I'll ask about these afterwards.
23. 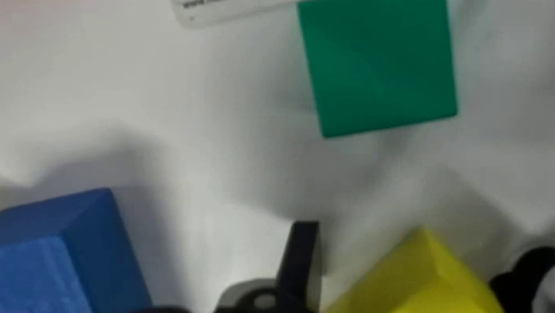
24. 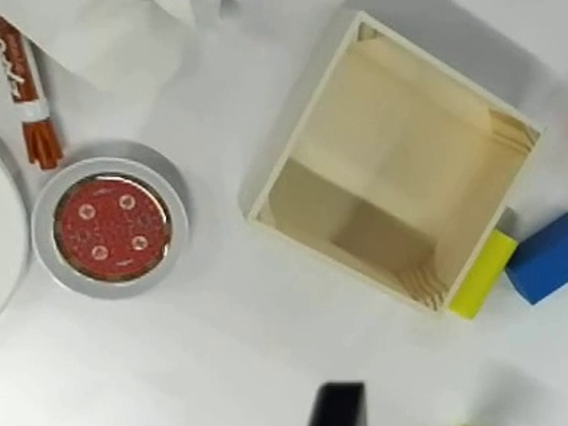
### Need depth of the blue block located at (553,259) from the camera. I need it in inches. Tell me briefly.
Around 24.3 in.

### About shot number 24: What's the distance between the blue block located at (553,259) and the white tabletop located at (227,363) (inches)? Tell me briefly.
Best guess: 8.7 in.

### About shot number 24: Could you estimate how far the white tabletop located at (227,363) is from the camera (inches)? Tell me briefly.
Roughly 24.9 in from the viewpoint.

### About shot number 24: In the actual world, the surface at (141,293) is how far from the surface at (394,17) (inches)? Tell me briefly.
It's about 8.8 in.

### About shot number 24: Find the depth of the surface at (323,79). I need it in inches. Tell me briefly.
21.3 in from the camera.

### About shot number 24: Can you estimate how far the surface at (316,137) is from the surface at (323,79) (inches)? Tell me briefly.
2.7 in or so.

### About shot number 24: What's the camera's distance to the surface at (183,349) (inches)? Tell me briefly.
About 24.7 in from the camera.

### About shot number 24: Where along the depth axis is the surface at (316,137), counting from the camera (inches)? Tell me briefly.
Looks like 23.8 in.

